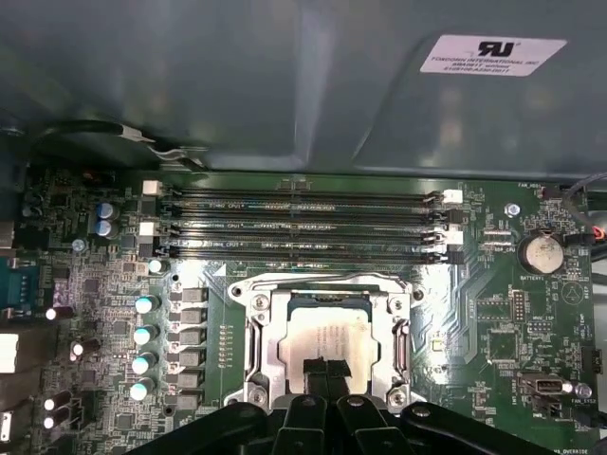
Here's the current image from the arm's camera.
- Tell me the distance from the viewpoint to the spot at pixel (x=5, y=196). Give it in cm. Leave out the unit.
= 18.0
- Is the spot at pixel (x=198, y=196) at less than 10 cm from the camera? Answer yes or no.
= no
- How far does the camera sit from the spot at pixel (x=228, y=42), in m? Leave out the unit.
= 0.094
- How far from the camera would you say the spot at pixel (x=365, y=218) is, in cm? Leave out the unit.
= 19.9
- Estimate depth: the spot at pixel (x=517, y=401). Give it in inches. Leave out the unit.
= 7.7
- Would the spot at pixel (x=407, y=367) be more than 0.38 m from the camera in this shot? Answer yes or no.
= no
